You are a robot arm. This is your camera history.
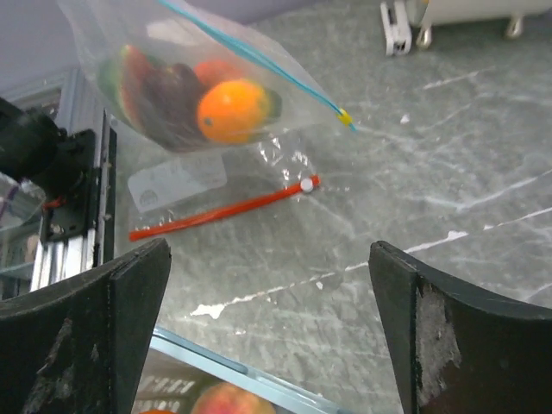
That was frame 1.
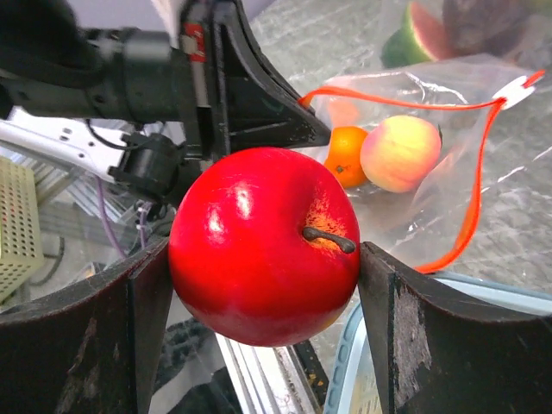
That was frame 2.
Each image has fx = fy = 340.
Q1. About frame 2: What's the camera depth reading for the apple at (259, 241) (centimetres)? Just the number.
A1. 11.0

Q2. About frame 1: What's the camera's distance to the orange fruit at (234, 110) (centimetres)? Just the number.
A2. 30.3

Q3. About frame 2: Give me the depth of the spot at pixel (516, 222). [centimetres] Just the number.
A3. 36.3

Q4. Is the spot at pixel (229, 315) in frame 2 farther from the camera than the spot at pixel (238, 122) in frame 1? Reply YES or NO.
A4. NO

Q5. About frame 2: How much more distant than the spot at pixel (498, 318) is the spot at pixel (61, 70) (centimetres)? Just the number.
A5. 12.3

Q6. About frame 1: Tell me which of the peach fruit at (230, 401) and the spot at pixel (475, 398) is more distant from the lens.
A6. peach fruit at (230, 401)

